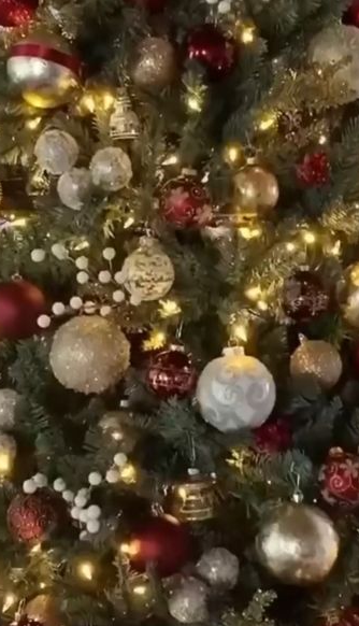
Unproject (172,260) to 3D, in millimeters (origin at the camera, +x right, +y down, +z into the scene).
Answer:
(-7, -56, 1155)

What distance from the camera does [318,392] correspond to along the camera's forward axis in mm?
1140

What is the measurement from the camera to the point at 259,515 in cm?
112

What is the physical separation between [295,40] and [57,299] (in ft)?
1.31

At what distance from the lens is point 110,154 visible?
3.82ft

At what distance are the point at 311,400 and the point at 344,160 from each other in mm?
264

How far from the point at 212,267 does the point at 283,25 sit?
0.93 feet

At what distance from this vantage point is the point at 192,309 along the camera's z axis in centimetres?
117

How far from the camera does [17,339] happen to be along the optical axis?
120 cm

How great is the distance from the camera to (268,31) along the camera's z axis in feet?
3.95

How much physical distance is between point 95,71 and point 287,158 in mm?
256

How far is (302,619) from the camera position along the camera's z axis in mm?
1128

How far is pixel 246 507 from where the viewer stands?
1.17 m

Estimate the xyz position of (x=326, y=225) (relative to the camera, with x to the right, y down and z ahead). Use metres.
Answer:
(0.16, -0.10, 1.19)

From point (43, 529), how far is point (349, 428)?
1.11 ft

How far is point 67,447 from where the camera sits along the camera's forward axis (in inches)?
44.7

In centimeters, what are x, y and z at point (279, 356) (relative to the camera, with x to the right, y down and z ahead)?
(11, 5, 117)

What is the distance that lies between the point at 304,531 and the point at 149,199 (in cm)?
39
